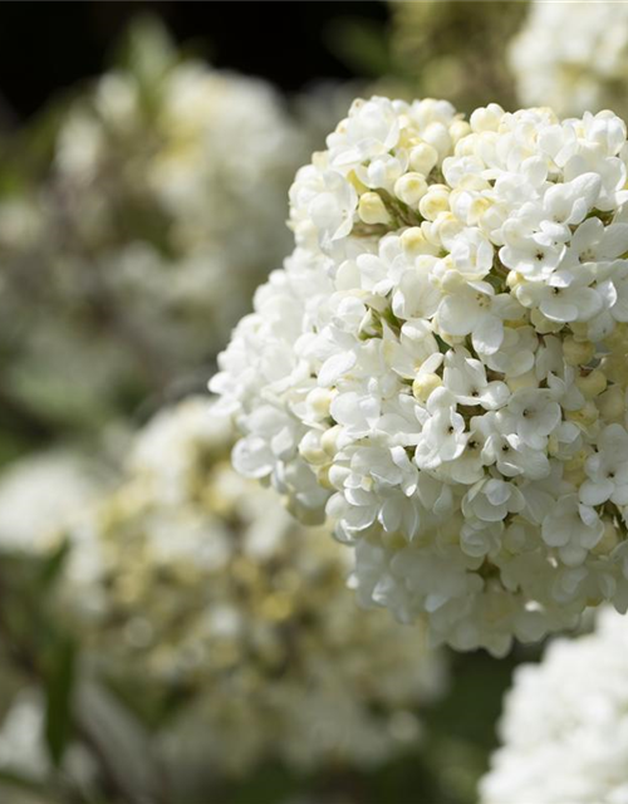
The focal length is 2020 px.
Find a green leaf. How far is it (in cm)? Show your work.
Location: (59, 697)
Edge pixels: (55, 765), (64, 637)
Size in the image = √((64 − 55)² + (765 − 637)²) = 128 px
Real size ≈ 3.4 cm
Distance = focal length × real size ÷ size in the image = 2020 × 3.4 ÷ 128 = 53.7 cm
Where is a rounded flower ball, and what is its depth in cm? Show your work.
Location: (236, 617)
Edge pixels: (116, 493), (379, 760)
Size in the image = √((379 − 116)² + (760 − 493)²) = 375 px
Real size ≈ 10.7 cm
Distance = focal length × real size ÷ size in the image = 2020 × 10.7 ÷ 375 = 57.6 cm
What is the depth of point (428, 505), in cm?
38.8
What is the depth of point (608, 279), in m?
0.381
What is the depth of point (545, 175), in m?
0.385
